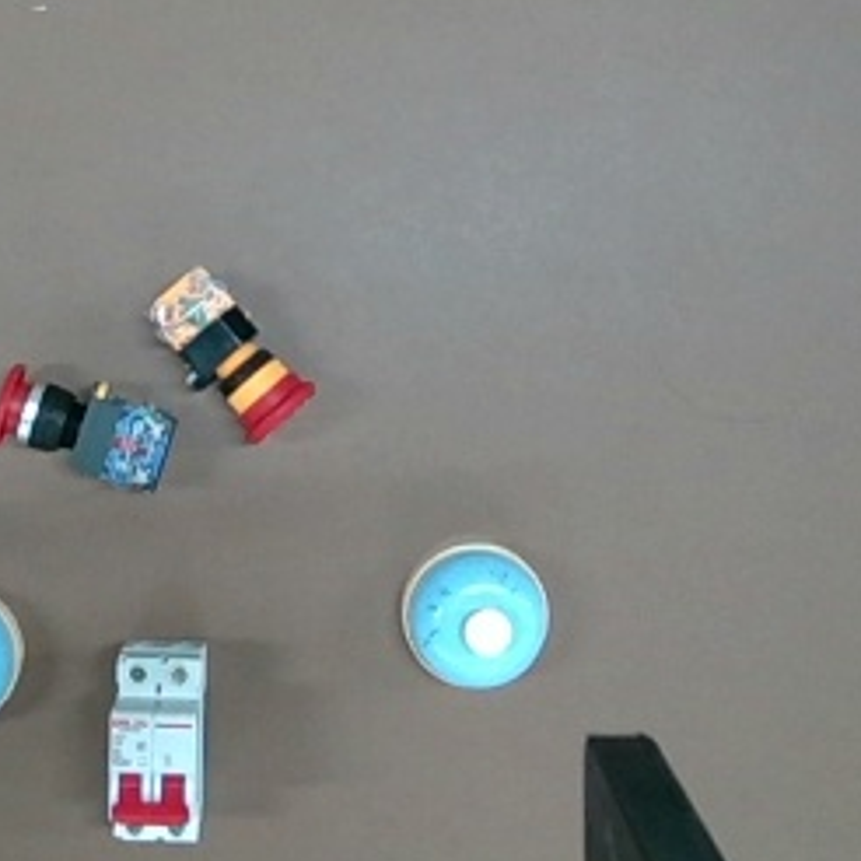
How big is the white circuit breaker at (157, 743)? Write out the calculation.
Real size ≈ 8.0 cm
Endpoints: (157, 642), (157, 841)
Size in pixels = 841 - 642 = 199 px
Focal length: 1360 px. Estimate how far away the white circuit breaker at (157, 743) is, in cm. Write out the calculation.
Depth = focal length * real size / size in pixels = 1360 * 8.0 / 199 = 54.7 cm
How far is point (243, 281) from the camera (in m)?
0.615
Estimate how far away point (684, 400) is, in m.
0.612
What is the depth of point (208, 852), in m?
0.606
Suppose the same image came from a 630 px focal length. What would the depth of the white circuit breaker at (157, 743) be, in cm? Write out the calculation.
Depth = focal length * real size / size in pixels = 630 * 8.0 / 199 = 25.3 cm
